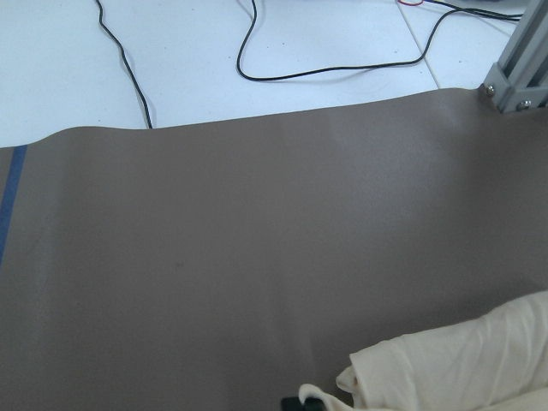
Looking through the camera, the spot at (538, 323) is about 208 millimetres away.
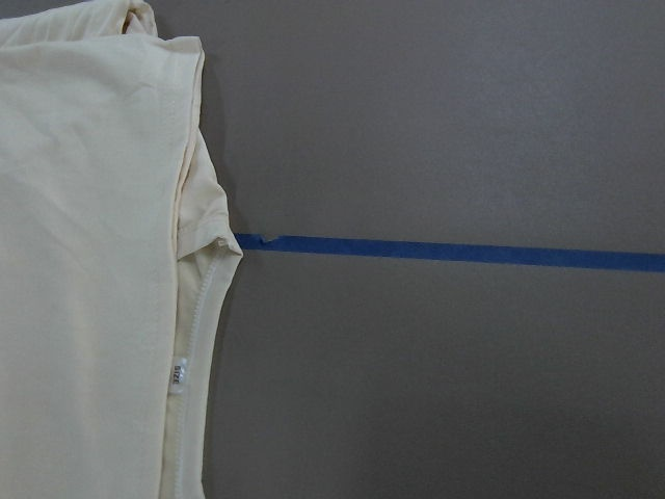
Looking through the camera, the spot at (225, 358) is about 275 millimetres away.
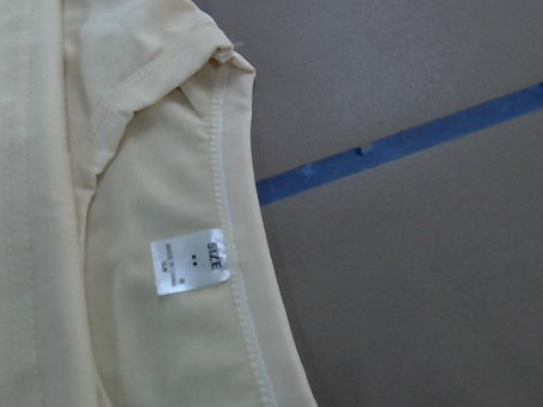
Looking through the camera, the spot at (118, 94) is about 215 millimetres away.
